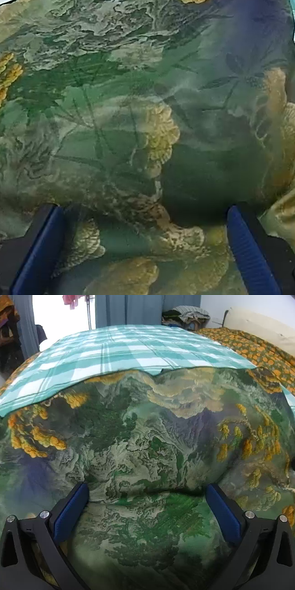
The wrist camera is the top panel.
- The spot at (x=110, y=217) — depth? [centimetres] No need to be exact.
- 11 cm
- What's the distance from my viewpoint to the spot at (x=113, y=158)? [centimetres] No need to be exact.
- 12 cm
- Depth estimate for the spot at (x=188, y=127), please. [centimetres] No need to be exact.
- 12 cm
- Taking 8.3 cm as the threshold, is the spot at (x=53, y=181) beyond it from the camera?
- yep
